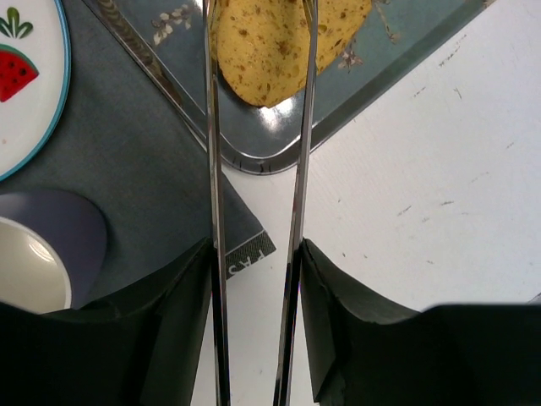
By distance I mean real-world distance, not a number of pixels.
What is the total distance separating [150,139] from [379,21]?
0.20 metres

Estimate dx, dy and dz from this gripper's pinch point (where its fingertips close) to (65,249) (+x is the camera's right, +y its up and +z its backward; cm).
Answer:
(-10.0, -0.5, -2.0)

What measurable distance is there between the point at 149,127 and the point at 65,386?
0.22 metres

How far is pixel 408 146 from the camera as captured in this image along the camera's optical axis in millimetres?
290

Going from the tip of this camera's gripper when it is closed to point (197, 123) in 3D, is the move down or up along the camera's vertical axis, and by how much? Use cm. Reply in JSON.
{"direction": "up", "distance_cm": 7.9}

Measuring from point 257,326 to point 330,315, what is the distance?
0.826 ft

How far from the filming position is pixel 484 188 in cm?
31.5

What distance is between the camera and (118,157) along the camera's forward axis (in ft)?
0.80

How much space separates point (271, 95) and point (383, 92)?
3.58 inches

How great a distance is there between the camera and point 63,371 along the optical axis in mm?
46

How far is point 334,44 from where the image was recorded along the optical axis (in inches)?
8.99

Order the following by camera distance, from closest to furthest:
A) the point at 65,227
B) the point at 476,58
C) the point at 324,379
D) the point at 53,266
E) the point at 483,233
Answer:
the point at 324,379 < the point at 65,227 < the point at 53,266 < the point at 476,58 < the point at 483,233

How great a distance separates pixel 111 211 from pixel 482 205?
33.5 centimetres

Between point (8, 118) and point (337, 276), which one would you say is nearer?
point (337, 276)

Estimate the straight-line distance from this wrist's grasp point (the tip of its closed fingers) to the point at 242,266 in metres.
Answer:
0.13

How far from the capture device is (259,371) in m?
0.32

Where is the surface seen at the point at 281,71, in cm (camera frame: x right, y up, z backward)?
(0.8, 9.4, -22.8)

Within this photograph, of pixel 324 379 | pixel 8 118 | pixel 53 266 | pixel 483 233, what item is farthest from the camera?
pixel 483 233

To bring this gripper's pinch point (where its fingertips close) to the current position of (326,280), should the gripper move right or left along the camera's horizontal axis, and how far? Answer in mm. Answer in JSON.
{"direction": "right", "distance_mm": 22}

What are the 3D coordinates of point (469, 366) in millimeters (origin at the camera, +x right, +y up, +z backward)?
(18, -15, -30)

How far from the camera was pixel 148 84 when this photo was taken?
231mm

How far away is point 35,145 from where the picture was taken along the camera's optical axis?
22.1 centimetres

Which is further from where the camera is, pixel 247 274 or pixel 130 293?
pixel 247 274

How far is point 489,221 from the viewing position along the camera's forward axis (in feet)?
1.07

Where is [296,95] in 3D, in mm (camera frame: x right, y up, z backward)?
(20, 88, -257)

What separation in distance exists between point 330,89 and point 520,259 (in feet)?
0.90

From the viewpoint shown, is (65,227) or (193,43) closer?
(65,227)
